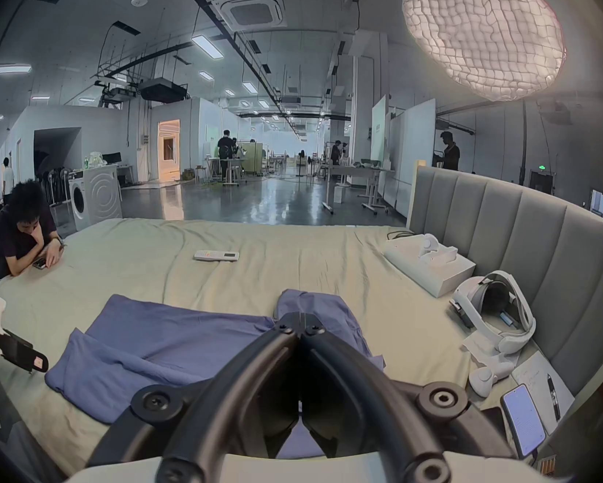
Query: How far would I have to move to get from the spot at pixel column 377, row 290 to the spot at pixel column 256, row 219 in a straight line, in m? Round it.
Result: 2.44 m.
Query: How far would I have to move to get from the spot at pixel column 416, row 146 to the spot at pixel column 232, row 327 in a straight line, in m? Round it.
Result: 3.25 m.
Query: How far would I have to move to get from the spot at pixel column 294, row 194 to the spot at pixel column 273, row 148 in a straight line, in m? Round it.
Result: 2.97 m.
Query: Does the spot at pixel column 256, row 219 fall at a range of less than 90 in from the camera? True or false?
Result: False.
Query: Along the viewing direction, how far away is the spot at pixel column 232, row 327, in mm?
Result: 406 mm.
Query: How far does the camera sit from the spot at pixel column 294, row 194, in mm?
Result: 4545 mm.
